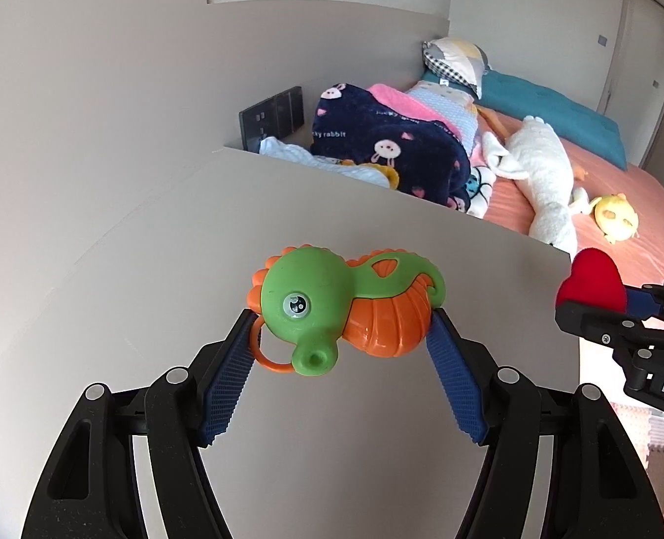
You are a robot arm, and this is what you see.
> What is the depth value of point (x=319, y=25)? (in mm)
468 mm
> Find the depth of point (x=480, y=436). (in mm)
64 mm
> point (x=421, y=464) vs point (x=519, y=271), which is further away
Point (x=519, y=271)
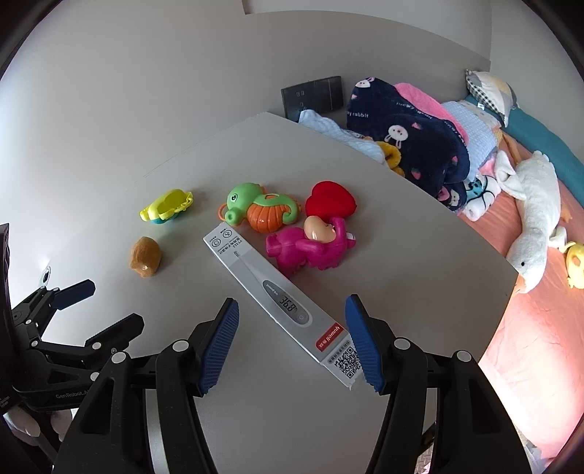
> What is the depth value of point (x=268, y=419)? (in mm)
123 mm
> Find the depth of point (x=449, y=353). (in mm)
128 mm
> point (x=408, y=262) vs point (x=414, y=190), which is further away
Point (x=414, y=190)
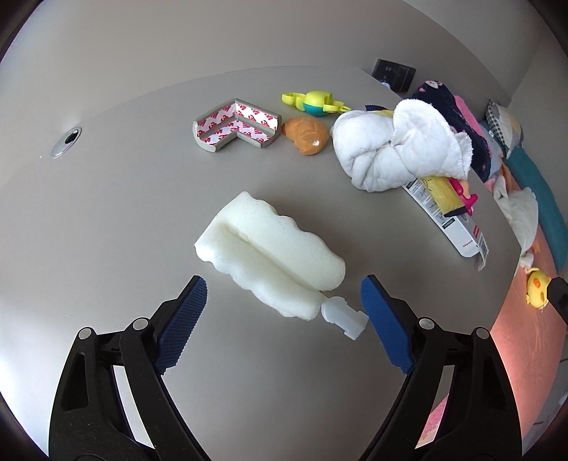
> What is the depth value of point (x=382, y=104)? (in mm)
300 mm
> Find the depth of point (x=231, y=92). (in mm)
253 mm
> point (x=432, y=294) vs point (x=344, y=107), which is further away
Point (x=344, y=107)
